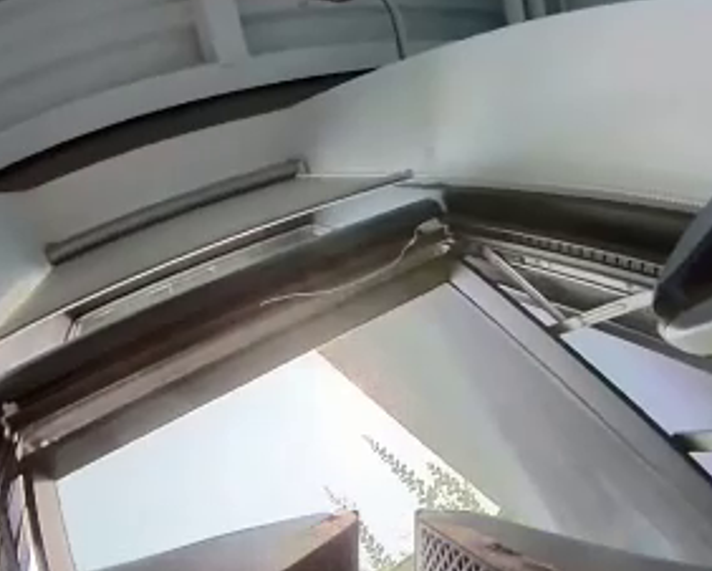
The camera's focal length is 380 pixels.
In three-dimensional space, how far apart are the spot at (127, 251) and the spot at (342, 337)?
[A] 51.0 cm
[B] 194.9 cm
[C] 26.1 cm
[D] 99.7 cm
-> A
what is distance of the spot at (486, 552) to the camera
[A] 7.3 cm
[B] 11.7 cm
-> A
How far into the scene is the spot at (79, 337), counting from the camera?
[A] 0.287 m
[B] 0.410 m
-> B
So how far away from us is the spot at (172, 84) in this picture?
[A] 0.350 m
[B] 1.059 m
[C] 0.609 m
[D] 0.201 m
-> B
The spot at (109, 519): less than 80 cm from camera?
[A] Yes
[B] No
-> A
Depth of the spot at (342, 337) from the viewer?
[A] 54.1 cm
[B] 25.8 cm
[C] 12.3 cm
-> A
